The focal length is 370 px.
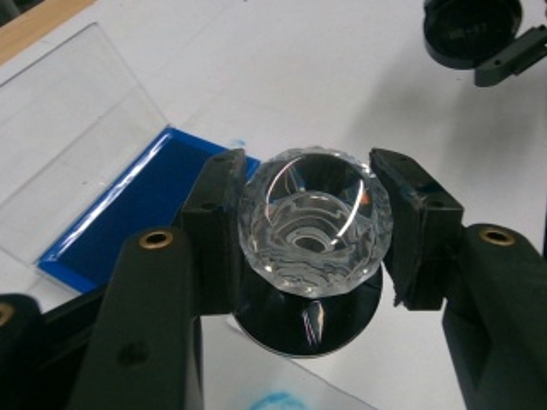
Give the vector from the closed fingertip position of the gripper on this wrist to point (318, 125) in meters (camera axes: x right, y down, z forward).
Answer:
(0.028, -0.061, 0.198)

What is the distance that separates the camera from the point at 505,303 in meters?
0.06

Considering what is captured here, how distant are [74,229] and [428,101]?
291mm

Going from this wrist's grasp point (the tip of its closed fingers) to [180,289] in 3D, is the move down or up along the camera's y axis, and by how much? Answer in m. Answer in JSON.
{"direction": "down", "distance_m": 0.019}

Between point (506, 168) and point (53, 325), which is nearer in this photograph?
point (53, 325)

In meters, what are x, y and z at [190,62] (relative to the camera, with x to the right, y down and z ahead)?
(-0.080, -0.139, 0.365)

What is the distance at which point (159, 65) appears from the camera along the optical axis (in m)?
0.36

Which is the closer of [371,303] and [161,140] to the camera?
[371,303]

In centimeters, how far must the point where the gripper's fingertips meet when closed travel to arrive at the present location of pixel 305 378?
13.3

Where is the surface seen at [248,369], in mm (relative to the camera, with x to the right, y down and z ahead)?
(-13, 90, 202)

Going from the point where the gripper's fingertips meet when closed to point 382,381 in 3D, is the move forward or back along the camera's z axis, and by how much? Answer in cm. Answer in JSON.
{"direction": "forward", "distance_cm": 8.7}

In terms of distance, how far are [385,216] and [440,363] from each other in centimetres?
15.0

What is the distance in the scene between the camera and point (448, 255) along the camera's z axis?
0.265 feet

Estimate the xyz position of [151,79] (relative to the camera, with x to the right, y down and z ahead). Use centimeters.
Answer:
(-11.5, -11.8, 35.4)

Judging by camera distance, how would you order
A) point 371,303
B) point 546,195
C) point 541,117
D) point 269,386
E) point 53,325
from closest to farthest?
point 53,325
point 371,303
point 269,386
point 546,195
point 541,117

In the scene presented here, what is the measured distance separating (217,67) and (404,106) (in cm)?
17.8

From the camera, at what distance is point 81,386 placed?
48mm

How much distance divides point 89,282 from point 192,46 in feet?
0.86

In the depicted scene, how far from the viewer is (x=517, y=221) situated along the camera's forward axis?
0.800ft

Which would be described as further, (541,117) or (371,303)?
(541,117)

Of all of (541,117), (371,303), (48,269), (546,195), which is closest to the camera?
(371,303)

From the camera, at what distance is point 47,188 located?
0.930ft

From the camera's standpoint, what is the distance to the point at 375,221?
0.298 ft

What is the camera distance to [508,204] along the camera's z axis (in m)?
0.25

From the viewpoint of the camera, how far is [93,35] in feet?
0.79

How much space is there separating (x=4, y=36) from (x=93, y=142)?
282 mm
